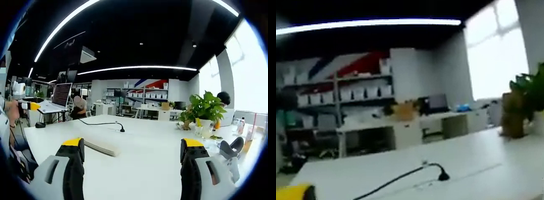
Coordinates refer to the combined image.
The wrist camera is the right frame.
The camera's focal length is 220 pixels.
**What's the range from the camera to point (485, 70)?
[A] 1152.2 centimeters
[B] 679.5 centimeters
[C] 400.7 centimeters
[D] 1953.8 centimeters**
C

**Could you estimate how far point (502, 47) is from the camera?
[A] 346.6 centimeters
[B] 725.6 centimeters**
A

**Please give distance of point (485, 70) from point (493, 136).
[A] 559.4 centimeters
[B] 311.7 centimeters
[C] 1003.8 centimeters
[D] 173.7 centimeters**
B

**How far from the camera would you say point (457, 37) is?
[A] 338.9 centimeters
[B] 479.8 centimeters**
B

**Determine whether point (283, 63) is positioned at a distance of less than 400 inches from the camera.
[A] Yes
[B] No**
A

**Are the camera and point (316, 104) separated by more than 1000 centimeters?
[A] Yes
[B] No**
B

